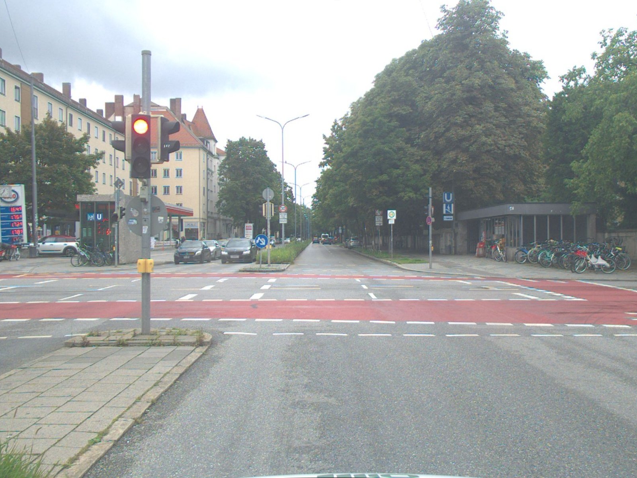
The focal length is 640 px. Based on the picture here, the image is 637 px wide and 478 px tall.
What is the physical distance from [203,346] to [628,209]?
100ft

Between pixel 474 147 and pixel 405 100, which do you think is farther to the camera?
pixel 405 100

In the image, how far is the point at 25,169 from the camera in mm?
49222

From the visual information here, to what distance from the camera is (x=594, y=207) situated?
34550mm

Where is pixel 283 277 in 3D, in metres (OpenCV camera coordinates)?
(-1.32, 1.39, 24.35)

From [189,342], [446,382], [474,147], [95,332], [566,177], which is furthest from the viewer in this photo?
[474,147]

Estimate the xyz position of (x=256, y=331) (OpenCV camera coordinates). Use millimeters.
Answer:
(-1013, 1444, 10621)

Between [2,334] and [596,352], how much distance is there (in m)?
9.28

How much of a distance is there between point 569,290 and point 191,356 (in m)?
13.4

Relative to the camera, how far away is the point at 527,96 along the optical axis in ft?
156

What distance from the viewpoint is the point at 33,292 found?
738 inches

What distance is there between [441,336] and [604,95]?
72.6 feet

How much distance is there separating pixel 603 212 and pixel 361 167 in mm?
17370

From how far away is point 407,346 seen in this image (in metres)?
9.20

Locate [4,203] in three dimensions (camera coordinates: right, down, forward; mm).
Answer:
(-21874, -2386, 45434)

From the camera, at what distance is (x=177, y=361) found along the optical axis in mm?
7752

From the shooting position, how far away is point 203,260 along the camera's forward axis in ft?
132

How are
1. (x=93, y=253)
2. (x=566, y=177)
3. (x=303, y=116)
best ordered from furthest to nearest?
(x=303, y=116)
(x=566, y=177)
(x=93, y=253)

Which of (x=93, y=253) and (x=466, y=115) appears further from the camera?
(x=466, y=115)

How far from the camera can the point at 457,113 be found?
150 feet

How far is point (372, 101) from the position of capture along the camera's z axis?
5308cm

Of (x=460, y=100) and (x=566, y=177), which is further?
(x=460, y=100)

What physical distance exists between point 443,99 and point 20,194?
3062 centimetres
